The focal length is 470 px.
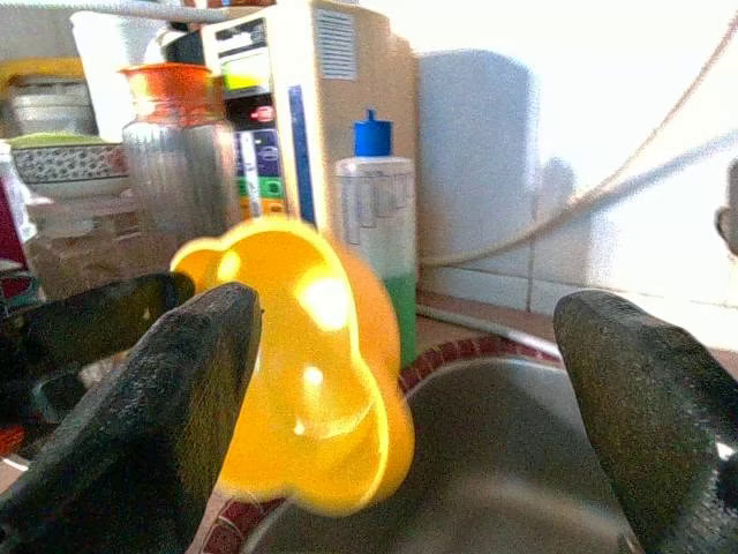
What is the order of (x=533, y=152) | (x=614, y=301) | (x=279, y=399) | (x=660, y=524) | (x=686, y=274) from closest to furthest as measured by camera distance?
(x=660, y=524) < (x=614, y=301) < (x=279, y=399) < (x=686, y=274) < (x=533, y=152)

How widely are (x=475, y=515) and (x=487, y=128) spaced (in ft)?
1.23

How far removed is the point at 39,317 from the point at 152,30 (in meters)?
0.45

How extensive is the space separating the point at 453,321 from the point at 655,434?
405 mm

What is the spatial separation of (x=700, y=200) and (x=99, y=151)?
518mm

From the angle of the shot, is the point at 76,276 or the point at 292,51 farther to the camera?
the point at 76,276

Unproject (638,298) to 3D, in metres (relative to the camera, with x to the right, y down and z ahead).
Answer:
(0.253, 0.026, 0.429)

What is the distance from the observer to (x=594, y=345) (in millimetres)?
84

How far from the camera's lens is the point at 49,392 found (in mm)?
183

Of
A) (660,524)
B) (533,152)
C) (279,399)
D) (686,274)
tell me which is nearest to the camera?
(660,524)

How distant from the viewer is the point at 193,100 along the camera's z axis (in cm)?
38.9

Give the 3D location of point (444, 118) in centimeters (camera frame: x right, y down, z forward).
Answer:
(8.3, -16.4, 49.8)

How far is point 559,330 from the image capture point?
100 mm

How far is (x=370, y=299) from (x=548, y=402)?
0.29m

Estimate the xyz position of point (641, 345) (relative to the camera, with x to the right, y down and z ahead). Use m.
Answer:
(0.043, 0.012, 0.072)

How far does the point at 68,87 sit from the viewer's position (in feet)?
2.29

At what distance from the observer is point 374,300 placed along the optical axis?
19.1 centimetres

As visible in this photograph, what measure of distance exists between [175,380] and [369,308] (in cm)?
12.2

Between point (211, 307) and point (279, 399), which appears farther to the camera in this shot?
point (279, 399)

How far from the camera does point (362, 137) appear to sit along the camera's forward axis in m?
0.35

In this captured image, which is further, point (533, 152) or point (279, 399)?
point (533, 152)

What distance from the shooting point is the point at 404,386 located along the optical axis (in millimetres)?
382

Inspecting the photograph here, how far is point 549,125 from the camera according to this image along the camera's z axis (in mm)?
437
